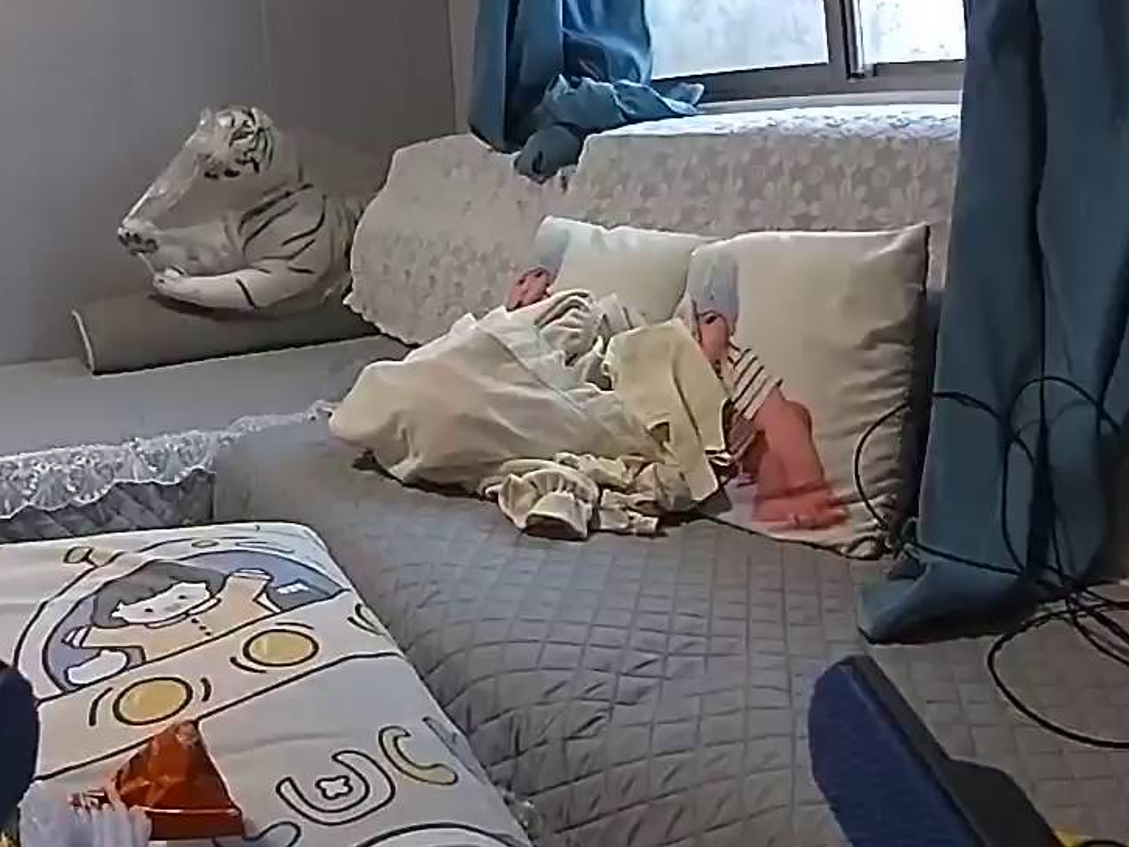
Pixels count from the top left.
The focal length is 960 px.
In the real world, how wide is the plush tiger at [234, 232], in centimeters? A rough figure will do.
Looks like 54 cm.
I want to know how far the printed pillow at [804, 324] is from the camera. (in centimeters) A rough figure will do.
Around 106 cm.
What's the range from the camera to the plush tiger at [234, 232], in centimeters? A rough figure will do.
234 cm.
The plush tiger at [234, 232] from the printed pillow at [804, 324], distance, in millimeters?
The distance is about 1606 mm.
